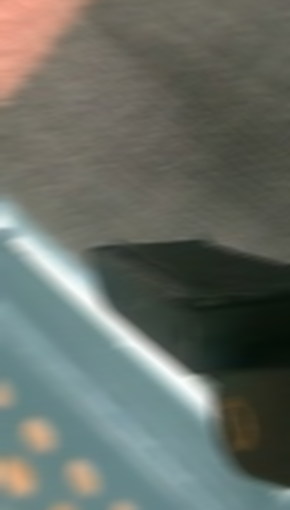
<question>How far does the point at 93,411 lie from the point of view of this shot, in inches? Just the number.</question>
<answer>6.6</answer>
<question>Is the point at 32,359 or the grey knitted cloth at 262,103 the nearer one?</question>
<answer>grey knitted cloth at 262,103</answer>
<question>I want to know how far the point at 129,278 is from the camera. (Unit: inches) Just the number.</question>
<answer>3.7</answer>
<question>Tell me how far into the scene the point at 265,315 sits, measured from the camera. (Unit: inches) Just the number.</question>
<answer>3.1</answer>
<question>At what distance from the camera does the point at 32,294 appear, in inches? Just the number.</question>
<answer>6.4</answer>
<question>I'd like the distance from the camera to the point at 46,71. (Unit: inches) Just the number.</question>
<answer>5.6</answer>
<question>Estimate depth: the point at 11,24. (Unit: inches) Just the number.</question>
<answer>5.5</answer>
